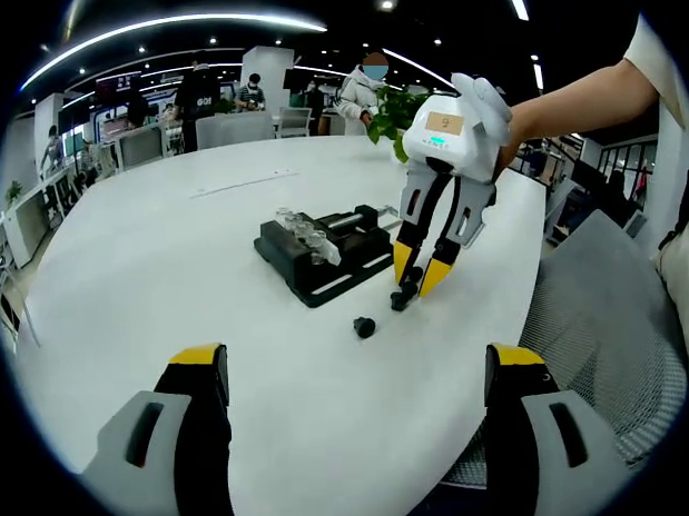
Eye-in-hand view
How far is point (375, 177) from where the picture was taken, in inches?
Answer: 24.2 in
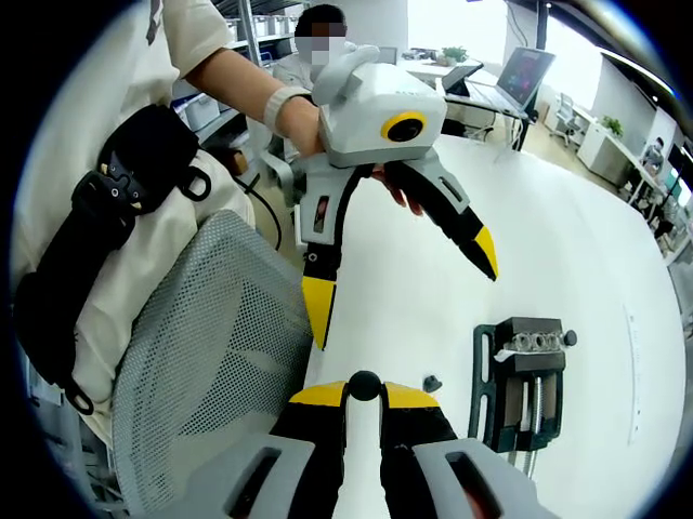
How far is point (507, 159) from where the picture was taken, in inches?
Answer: 17.3 in
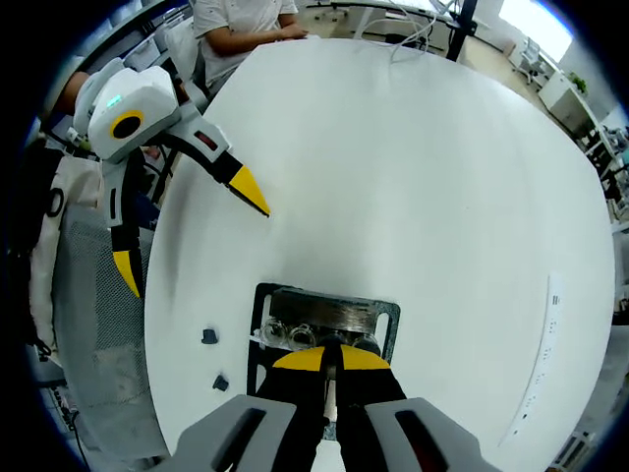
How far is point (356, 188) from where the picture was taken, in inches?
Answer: 8.3 in
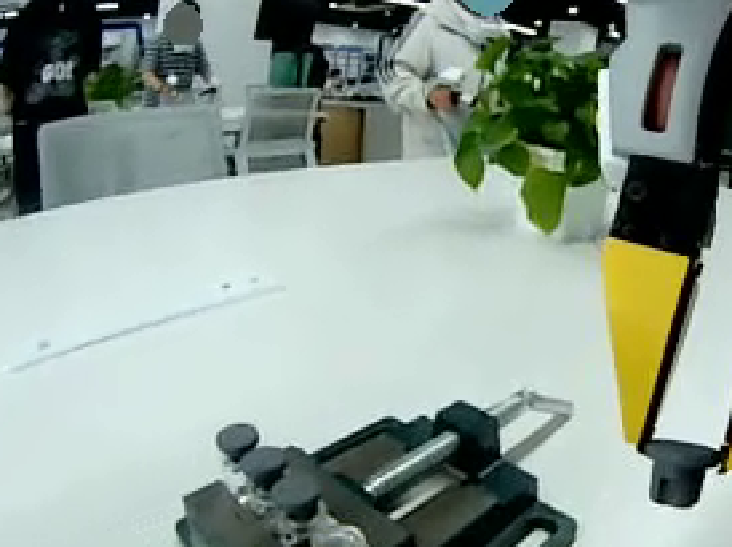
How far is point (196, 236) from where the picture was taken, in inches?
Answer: 29.5 in
